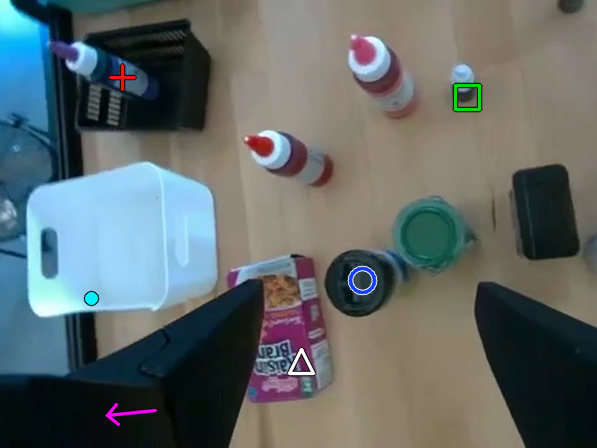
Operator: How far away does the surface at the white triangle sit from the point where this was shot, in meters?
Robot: The surface at the white triangle appears at a camera distance of 0.348 meters.
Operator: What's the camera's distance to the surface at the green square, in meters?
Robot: From where the picture was taken, the surface at the green square is about 0.329 meters away.
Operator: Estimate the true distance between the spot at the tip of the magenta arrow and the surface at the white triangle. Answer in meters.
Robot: The Euclidean distance from the spot at the tip of the magenta arrow to the surface at the white triangle measures 0.317 meters.
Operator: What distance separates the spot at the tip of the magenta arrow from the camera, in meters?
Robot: From where the picture was taken, the spot at the tip of the magenta arrow is about 0.047 meters away.
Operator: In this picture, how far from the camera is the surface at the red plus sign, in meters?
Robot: The image puts the surface at the red plus sign at a depth of 0.447 meters.
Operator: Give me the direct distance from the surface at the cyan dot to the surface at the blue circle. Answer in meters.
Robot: Between the surface at the cyan dot and the surface at the blue circle, the distance is 0.380 meters.
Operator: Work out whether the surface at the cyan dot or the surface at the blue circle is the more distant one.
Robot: For the surface at the cyan dot versus the surface at the blue circle, the deeper object is the surface at the cyan dot.
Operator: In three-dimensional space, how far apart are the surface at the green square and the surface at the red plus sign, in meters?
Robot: The segment joining the surface at the green square and the surface at the red plus sign has a length of 0.354 meters.
